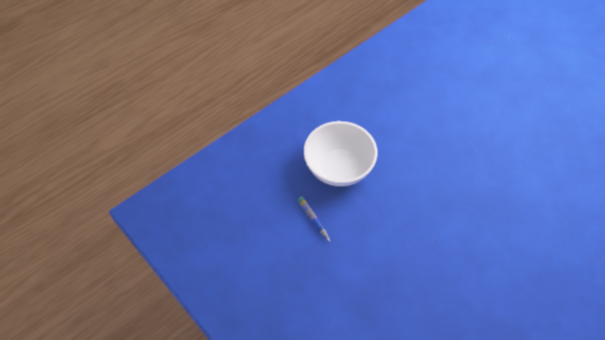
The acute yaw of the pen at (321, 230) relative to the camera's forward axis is 31 degrees.
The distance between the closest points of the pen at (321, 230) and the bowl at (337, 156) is 1.5 inches.
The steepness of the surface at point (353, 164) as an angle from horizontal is 4 degrees.
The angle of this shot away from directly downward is 32 degrees.
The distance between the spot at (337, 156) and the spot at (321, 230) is 5.4 inches.
